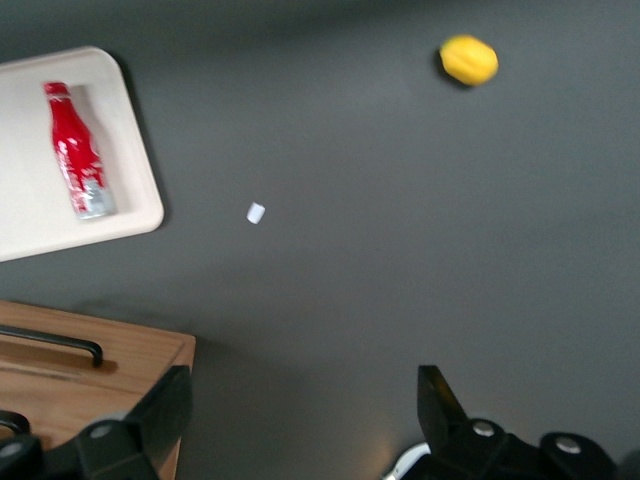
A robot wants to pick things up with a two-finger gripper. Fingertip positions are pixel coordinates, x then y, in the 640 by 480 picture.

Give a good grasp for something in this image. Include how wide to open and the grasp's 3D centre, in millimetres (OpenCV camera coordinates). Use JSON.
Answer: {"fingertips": [[47, 139], [107, 137]], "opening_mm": 88, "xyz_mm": [-366, -151, 564]}

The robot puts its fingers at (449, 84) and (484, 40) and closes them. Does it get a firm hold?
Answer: Yes

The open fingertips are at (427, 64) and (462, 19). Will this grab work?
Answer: No

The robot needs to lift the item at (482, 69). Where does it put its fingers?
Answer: [[452, 85], [480, 37]]

